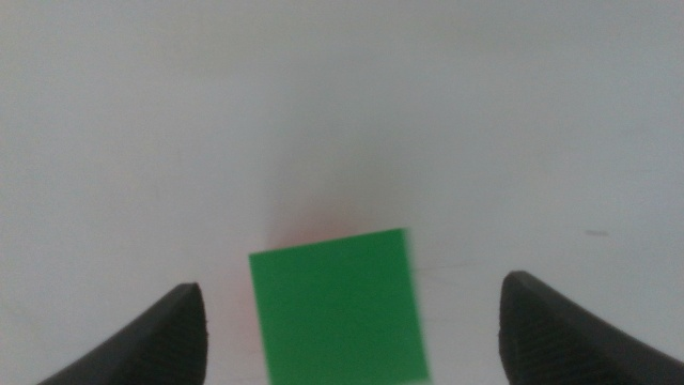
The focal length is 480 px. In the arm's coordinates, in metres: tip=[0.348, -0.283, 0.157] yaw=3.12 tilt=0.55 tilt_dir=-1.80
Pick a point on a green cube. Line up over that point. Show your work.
Green cube: pixel (337, 310)
Where the gripper would land: (351, 305)
Offset right in the image: about -0.004 m
Offset up in the image: about -0.001 m
Image right, in the arm's axes = (cos(yaw), sin(yaw)) = (cos(3.12), sin(3.12)) = (-1.000, 0.022)
Image up, in the arm's axes = (-sin(yaw), cos(yaw)) = (-0.022, -1.000)
Move = offset right * image right + offset up * image up = -0.004 * (-1.000, 0.022) + (-0.001) * (-0.022, -1.000) = (0.004, 0.001) m
Target = tip + move = (0.348, -0.283) + (0.004, 0.001) = (0.352, -0.282) m
Distance to move = sqrt(0.004^2 + 0.001^2) = 0.004 m
Already lined up (within 0.02 m)? 0.004 < 0.02, so yes
